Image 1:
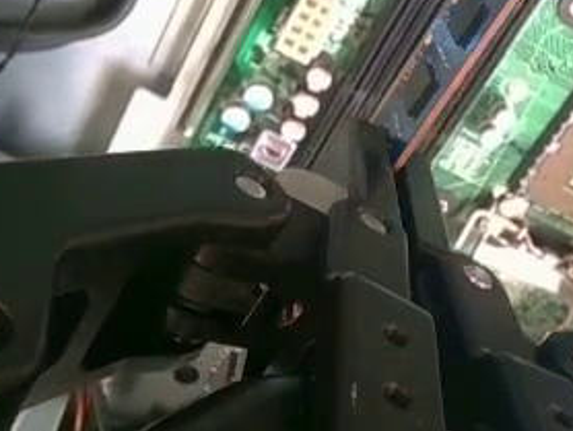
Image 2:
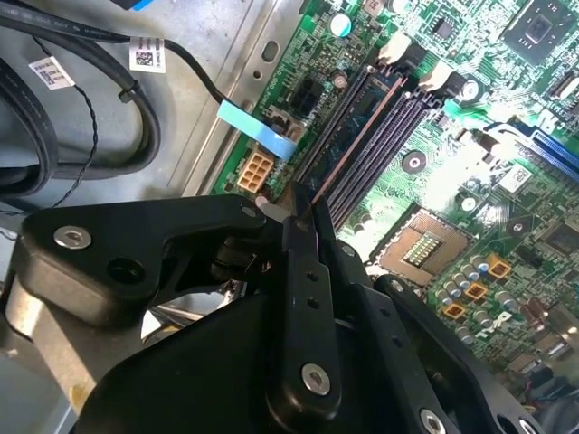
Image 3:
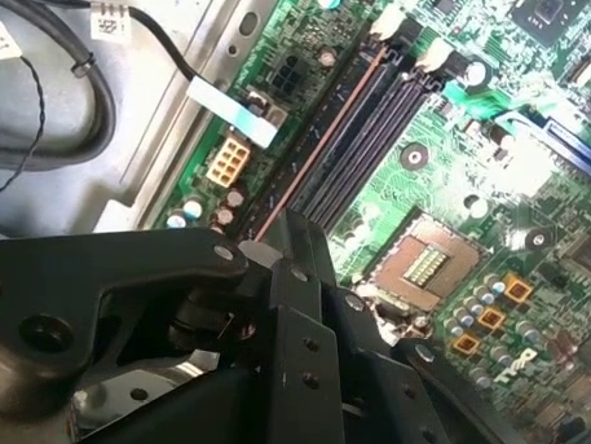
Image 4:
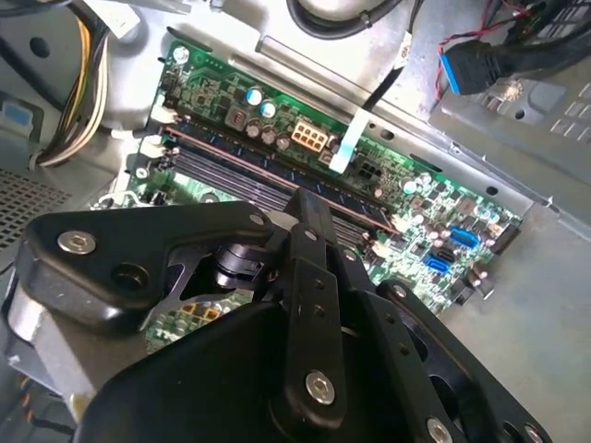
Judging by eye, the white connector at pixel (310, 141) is 20.8 cm from the camera.
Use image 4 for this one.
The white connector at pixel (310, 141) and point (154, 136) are 8.7 cm apart.
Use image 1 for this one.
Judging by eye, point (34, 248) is 8.2 cm from the camera.
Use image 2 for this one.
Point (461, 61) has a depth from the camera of 15.4 cm.
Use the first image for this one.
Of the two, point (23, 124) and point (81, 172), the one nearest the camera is point (81, 172).
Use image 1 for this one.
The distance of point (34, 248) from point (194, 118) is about 17.7 cm.
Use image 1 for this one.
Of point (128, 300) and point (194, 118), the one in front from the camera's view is point (128, 300).
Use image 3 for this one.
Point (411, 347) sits 11.6 cm from the camera.
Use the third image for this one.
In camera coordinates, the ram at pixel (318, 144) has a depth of 18.0 cm.
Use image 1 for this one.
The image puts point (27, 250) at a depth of 8.1 cm.
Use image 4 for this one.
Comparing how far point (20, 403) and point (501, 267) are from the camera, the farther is point (501, 267).
